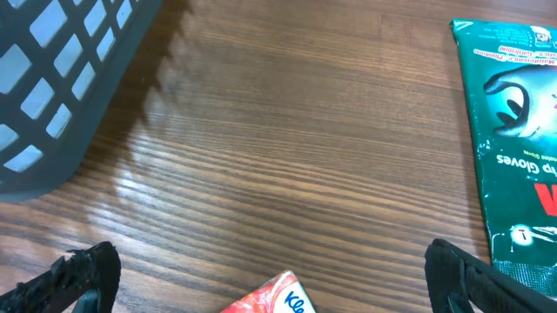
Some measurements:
side offset from the fingertips to the packet at x=507, y=51 (inches; use signs: + is left): -10
remaining TCP advance to the packet at x=507, y=51 (inches): 10
